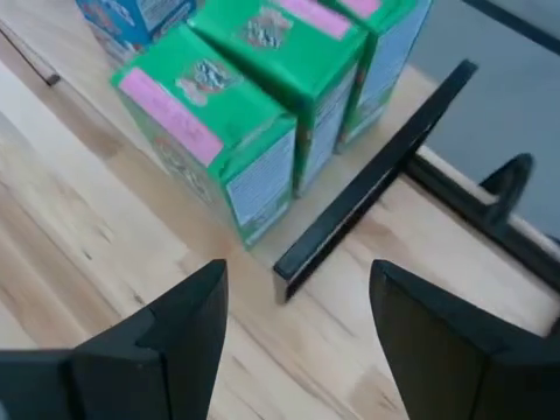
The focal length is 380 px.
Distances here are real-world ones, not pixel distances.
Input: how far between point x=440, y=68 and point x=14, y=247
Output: 158.0 centimeters
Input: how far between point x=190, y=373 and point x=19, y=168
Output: 47.4 centimeters
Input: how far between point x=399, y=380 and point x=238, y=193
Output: 9.8 centimeters
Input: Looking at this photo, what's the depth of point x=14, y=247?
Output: 40.3 centimeters
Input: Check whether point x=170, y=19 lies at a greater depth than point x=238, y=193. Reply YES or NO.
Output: YES
